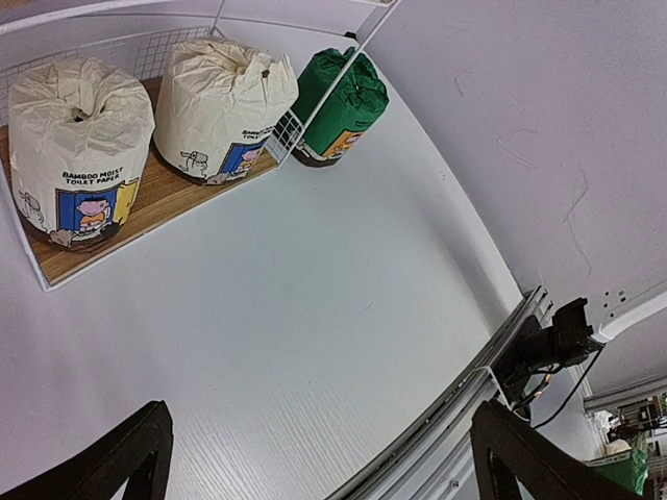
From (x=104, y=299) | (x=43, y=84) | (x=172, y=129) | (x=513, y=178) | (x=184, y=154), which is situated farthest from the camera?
(x=513, y=178)

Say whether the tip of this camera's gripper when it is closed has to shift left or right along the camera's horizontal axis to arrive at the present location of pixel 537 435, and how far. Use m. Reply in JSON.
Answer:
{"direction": "right", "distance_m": 0.053}

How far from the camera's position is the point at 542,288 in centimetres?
63.2

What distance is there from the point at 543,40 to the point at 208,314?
71.0 centimetres

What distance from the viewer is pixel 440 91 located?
0.689m

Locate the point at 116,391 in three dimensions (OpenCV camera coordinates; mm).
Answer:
(-168, 119, 237)

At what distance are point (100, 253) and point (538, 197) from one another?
0.703 meters

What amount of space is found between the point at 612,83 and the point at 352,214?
1.738 ft

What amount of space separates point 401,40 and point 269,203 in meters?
0.577

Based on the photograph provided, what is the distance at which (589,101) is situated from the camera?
47.9cm

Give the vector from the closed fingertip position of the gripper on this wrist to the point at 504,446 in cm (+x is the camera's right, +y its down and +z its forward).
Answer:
(4.7, -0.1, -2.1)

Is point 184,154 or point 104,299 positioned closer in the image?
point 104,299

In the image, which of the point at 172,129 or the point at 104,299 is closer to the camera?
the point at 104,299

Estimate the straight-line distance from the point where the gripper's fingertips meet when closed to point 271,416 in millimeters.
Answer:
234

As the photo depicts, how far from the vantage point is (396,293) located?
0.448 m

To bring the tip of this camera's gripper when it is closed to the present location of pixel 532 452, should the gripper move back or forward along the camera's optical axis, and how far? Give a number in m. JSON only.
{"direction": "back", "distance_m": 0.032}

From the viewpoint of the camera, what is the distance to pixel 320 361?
34.8 centimetres

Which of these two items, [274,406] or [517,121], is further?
[517,121]

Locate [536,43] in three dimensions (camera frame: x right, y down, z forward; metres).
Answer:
(0.402, -0.379, 0.514)

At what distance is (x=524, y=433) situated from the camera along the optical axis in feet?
0.226

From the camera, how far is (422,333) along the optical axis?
1.444 feet

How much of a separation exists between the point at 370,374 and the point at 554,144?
1.759 feet

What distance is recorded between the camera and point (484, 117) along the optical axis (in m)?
0.638

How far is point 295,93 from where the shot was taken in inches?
12.42

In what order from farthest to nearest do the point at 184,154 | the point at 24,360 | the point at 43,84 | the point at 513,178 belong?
the point at 513,178 > the point at 184,154 > the point at 24,360 > the point at 43,84

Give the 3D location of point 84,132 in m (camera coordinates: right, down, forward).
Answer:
(-0.150, -0.070, 0.181)

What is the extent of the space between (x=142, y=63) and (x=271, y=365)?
1.265 ft
